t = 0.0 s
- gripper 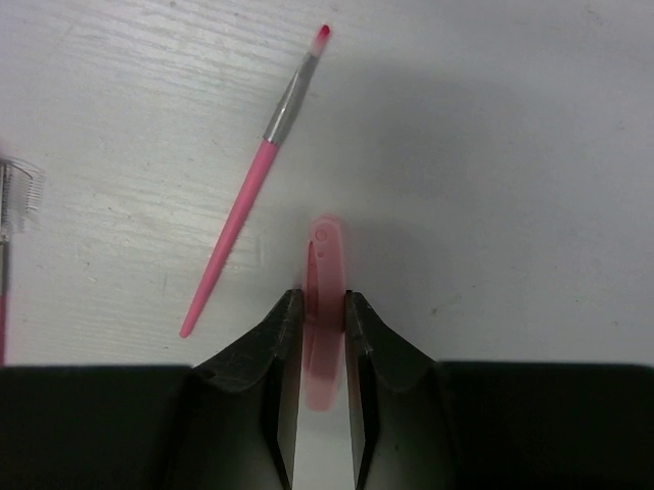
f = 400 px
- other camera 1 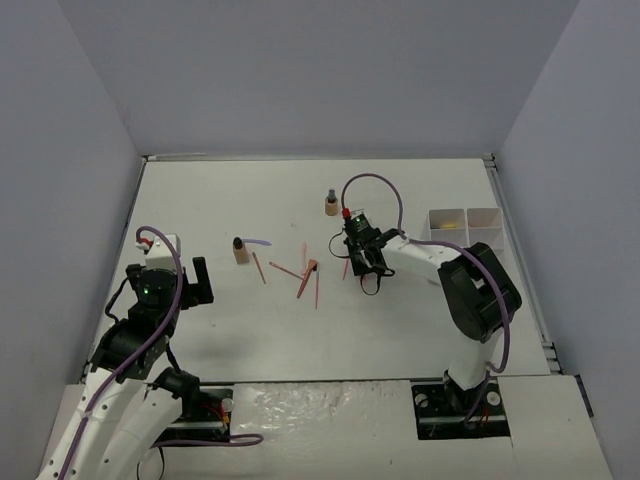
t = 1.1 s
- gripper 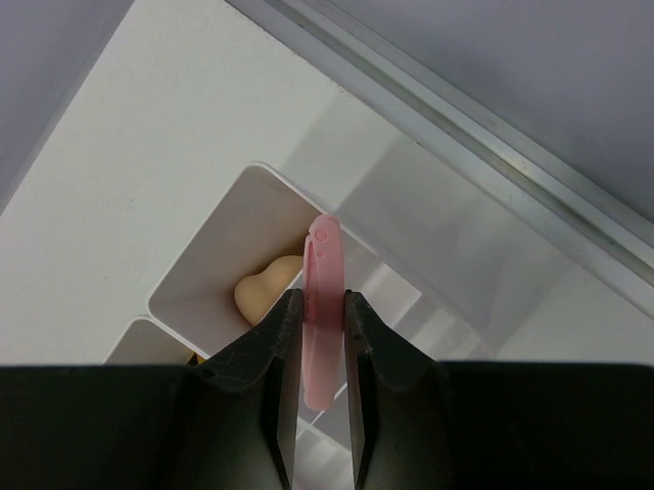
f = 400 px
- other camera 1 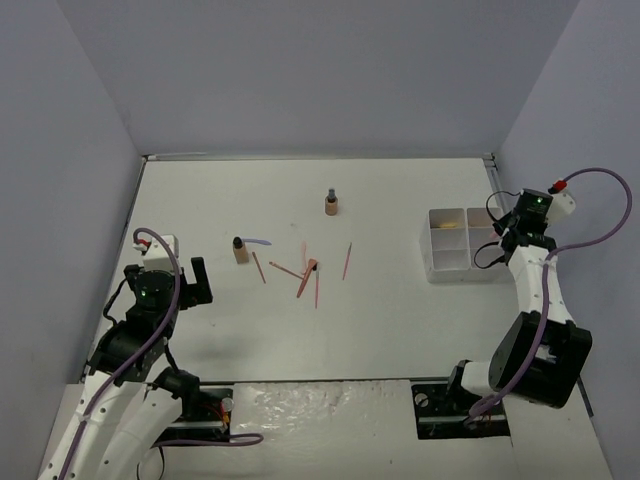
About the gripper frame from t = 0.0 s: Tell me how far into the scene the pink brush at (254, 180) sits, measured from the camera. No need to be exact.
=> Along the camera's viewing axis, the pink brush at (254, 180) is 0.13 m out.
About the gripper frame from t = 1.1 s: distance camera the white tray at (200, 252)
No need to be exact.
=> Seen from the camera, the white tray at (200, 252) lies at a depth of 0.21 m.
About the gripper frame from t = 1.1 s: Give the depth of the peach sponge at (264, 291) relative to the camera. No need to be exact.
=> The depth at the peach sponge at (264, 291) is 0.25 m.
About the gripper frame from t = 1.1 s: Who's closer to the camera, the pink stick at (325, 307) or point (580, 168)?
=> In the comparison between the pink stick at (325, 307) and point (580, 168), the closer to the camera is the pink stick at (325, 307).
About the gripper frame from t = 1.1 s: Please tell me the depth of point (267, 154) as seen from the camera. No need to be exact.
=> From the lens, point (267, 154) is about 0.34 m away.
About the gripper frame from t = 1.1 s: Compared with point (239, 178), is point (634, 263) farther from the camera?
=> yes
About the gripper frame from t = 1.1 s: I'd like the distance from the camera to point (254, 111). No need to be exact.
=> In camera coordinates, point (254, 111) has a depth of 0.34 m.
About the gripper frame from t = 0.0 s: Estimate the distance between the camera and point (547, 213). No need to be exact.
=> Relative to the camera, point (547, 213) sits at a depth of 0.14 m.
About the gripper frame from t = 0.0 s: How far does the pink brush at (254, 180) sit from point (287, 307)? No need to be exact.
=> The pink brush at (254, 180) lies at a distance from point (287, 307) of about 0.04 m.
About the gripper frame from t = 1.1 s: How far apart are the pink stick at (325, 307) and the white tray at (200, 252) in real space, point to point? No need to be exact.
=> The actual distance between the pink stick at (325, 307) and the white tray at (200, 252) is close to 0.09 m.
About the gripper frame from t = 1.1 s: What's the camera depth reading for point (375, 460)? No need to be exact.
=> The distance from the camera to point (375, 460) comes out to 0.06 m.
